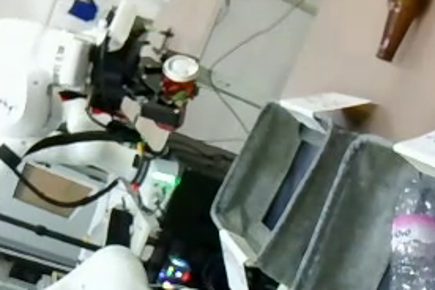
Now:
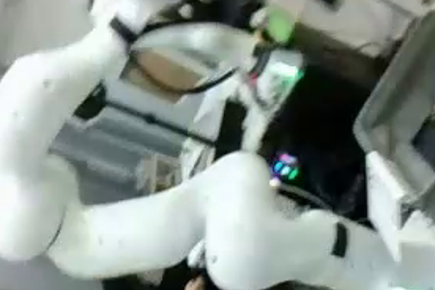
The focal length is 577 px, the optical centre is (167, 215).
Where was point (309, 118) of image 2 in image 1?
[191, 220]
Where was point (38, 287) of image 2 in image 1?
out of view
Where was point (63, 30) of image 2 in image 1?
out of view
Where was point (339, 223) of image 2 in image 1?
out of view
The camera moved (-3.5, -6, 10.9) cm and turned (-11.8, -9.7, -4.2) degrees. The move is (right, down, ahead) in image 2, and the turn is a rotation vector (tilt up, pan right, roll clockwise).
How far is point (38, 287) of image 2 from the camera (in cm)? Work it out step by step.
In image 1: out of view, so can't triangulate
Depth ≈ 368.7 cm
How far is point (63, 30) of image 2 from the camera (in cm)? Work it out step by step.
In image 1: out of view, so can't triangulate
Depth ≈ 536.7 cm
